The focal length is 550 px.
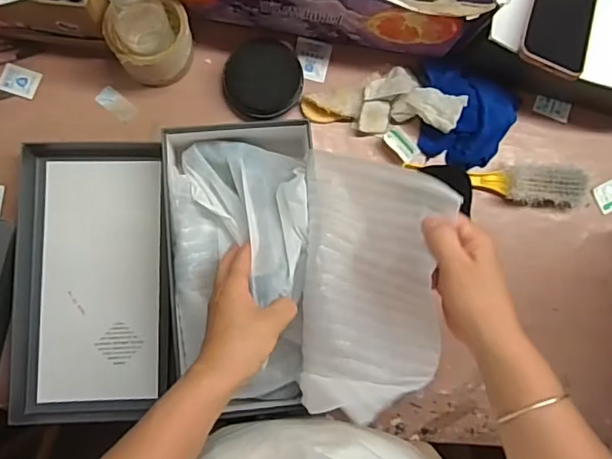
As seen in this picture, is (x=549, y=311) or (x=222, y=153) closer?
(x=222, y=153)

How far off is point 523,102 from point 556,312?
10.36 inches

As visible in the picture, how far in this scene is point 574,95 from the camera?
69.0 centimetres

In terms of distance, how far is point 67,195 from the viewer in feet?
2.047

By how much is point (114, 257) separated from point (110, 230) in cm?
3.1

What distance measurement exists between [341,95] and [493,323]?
1.108 ft

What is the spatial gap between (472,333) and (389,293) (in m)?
0.078

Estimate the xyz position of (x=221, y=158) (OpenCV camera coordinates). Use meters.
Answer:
(-0.092, -0.078, 0.586)

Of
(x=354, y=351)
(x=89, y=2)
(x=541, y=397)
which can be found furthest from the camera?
(x=89, y=2)

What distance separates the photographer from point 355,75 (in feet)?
2.213

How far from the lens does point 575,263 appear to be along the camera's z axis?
682mm

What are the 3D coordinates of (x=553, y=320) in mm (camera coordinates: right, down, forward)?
(301, 110, 676)

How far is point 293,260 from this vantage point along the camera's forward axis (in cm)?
52.1

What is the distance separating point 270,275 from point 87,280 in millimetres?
245

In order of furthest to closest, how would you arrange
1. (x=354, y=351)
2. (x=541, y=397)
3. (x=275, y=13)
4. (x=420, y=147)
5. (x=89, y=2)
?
(x=420, y=147) > (x=275, y=13) > (x=89, y=2) > (x=354, y=351) > (x=541, y=397)

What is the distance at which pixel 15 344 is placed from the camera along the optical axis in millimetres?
594

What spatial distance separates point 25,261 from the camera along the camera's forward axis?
0.602 meters

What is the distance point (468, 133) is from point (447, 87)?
6.1 cm

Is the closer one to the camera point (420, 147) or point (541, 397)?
point (541, 397)

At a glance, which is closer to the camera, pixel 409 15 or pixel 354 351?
pixel 354 351

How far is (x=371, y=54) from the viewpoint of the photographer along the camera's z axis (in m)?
0.673

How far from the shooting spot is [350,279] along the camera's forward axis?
0.505 m

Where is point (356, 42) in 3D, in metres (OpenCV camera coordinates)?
(0.063, -0.232, 0.667)
